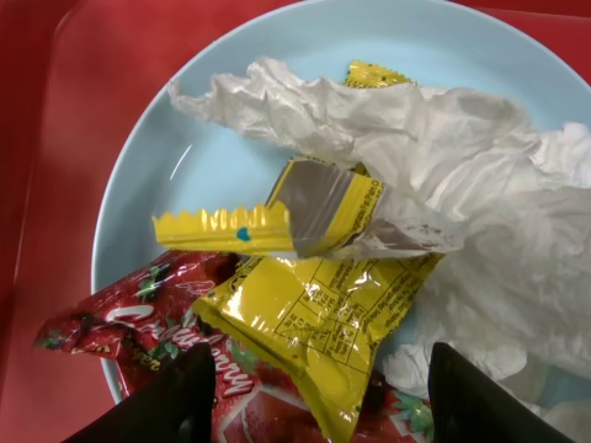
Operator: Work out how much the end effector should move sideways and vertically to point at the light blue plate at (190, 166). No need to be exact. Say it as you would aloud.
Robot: left five centimetres; up three centimetres
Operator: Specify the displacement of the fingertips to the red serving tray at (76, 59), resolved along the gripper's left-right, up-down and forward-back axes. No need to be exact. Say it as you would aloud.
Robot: left nine centimetres; up six centimetres; forward nine centimetres
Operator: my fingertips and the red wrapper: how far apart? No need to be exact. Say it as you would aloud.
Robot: five centimetres
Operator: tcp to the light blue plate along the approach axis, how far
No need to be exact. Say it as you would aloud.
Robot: seven centimetres
